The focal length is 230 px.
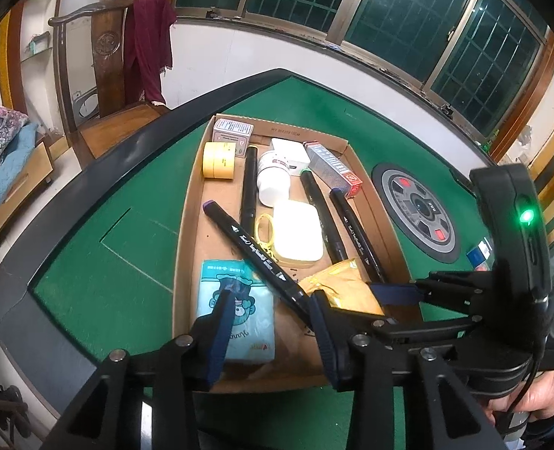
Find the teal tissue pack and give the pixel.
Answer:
(239,314)

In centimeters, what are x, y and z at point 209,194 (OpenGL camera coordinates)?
(-7.0, 3.2, -23.3)

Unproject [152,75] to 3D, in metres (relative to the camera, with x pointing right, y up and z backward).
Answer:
(-0.503, 0.621, -0.703)

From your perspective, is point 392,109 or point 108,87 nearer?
point 108,87

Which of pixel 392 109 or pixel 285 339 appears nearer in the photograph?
pixel 285 339

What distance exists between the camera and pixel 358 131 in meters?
0.483

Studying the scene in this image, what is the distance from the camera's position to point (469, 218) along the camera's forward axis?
0.447m

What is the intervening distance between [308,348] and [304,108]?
0.472 m

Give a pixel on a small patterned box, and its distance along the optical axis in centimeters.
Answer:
(232, 131), 25.8 centimeters

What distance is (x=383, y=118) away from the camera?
25.07 inches

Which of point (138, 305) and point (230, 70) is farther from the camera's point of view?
point (230, 70)

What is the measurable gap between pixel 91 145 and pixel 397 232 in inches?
35.54

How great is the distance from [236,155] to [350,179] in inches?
5.73

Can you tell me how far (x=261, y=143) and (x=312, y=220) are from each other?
15.6 cm

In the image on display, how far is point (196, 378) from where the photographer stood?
61mm

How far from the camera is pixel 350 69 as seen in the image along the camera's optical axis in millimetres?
1054

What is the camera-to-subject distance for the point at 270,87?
50.6 cm

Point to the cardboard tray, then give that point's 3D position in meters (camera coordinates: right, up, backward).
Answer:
[189,223], at (-0.070, 0.002, -0.178)

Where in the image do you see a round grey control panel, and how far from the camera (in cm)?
[418, 217], 33.8 cm

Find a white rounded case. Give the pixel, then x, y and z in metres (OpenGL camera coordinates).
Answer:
[298,232], at (0.019, -0.007, -0.204)

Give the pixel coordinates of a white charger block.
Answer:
(289, 155)

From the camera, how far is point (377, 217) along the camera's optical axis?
0.257 metres

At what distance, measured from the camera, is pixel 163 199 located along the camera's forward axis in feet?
0.706
